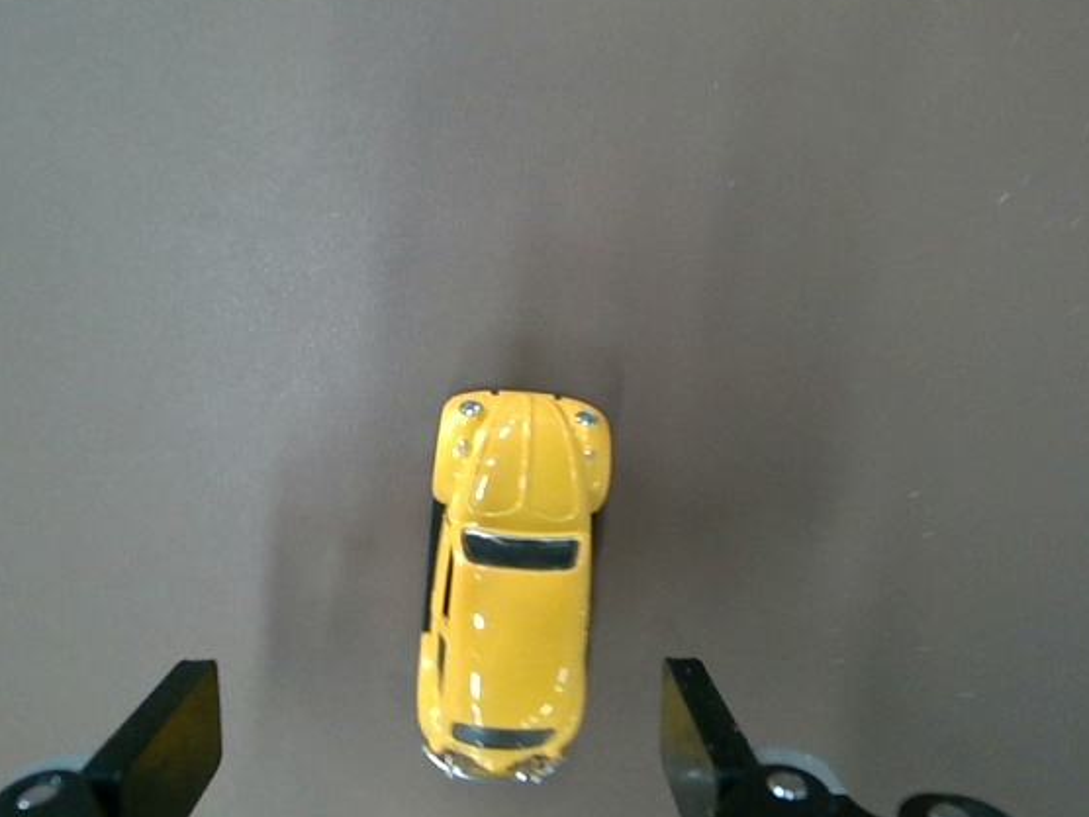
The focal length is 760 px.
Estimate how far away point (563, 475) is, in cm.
19.1
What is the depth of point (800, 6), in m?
0.214
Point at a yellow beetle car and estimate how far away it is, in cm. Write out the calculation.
Location: (520, 475)
Opposite edges: (498, 776), (528, 393)
Apparent size = sqrt((528 - 498)**2 + (776 - 393)**2) = 384 px
True size ~ 10.1 cm
Distance = focal length * true size / apparent size = 760 * 10.1 / 384 = 20.0 cm
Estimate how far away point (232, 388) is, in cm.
21.3
